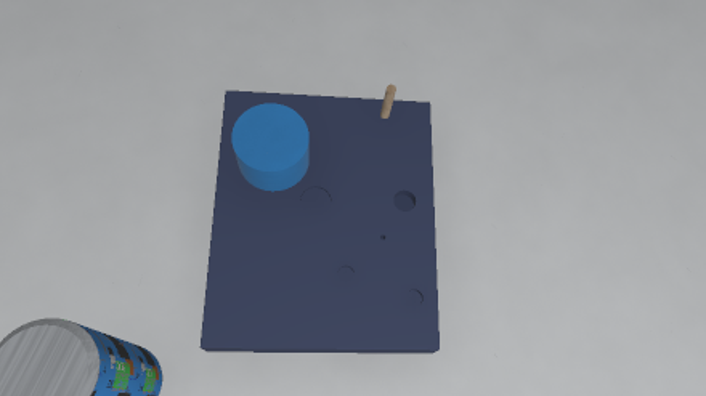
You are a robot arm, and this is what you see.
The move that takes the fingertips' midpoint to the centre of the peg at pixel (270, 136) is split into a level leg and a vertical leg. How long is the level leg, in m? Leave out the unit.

0.21

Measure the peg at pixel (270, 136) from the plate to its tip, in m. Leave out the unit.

0.04

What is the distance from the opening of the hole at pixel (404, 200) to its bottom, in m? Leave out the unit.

0.01

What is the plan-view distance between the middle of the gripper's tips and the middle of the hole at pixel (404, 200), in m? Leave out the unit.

0.17

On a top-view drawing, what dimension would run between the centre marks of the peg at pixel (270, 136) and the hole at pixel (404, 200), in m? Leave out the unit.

0.11

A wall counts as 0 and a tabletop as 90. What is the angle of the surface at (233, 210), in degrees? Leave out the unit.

90

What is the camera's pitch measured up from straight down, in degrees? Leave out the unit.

21

